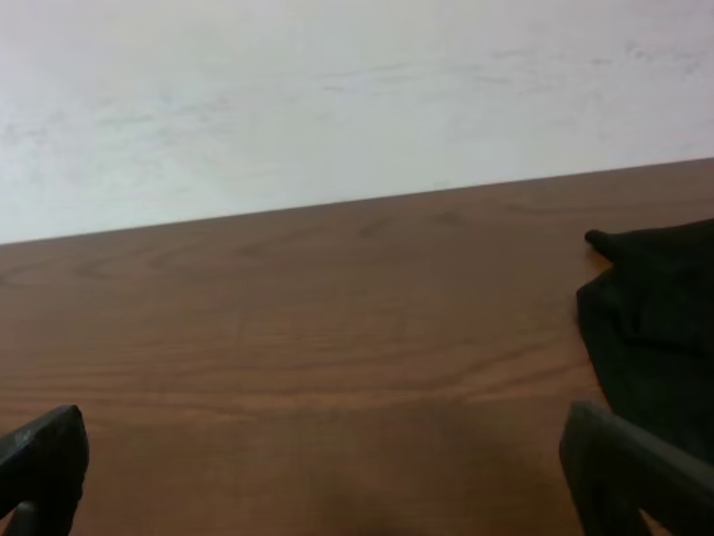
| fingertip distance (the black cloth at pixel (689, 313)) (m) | 0.359 |
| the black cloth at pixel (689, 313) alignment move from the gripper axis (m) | 0.261 right, then 0.100 down |
